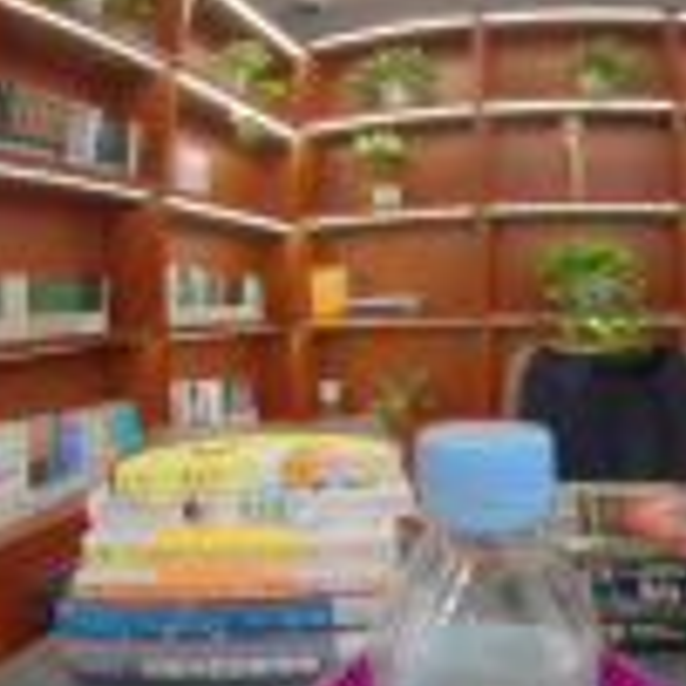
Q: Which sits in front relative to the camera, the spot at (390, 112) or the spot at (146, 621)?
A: The spot at (146, 621) is closer to the camera.
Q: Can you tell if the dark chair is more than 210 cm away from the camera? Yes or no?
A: No
